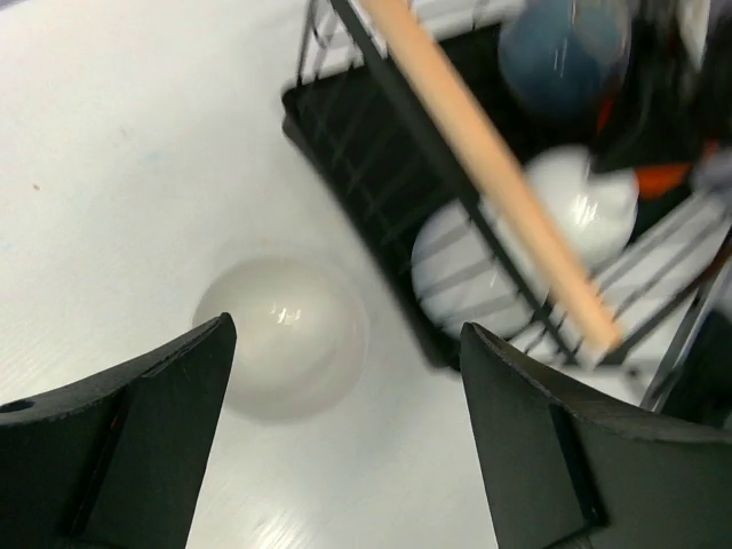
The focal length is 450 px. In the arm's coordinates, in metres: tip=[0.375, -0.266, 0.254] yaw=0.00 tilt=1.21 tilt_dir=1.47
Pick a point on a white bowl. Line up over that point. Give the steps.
White bowl: at (299, 313)
Spot straight below the gripper: (284, 379)
Error right in the picture ≈ 0.008 m
Error up in the picture ≈ 0.049 m
Picture right, in the arm's axes = (cos(yaw), sin(yaw)) = (cos(0.00), sin(0.00)) = (1.000, 0.000)
Picture up, in the arm's axes = (-sin(yaw), cos(yaw)) = (0.000, 1.000)
Move = error right × picture right + error up × picture up = 0.008 × (1.000, 0.000) + 0.049 × (0.000, 1.000) = (0.008, 0.049) m
New position = tip + move = (0.375, -0.266) + (0.008, 0.049) = (0.383, -0.217) m
Distance to move = √(0.008² + 0.049²) = 0.050 m
Lined up to begin with (within 0.02 m)? 0.050 ≥ 0.02, so no
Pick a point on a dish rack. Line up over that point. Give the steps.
Dish rack: at (357, 119)
Spot straight below the gripper: (284, 379)
Error right in the picture ≈ 0.051 m
Error up in the picture ≈ 0.239 m
Picture right, in the arm's axes = (cos(yaw), sin(yaw)) = (cos(0.00), sin(0.00)) = (1.000, 0.000)
Picture up, in the arm's axes = (-sin(yaw), cos(yaw)) = (0.000, 1.000)
Move = error right × picture right + error up × picture up = 0.051 × (1.000, 0.000) + 0.239 × (0.000, 1.000) = (0.051, 0.239) m
New position = tip + move = (0.375, -0.266) + (0.051, 0.239) = (0.426, -0.027) m
Distance to move = √(0.051² + 0.239²) = 0.244 m
Lined up to begin with (within 0.02 m)? 0.244 ≥ 0.02, so no
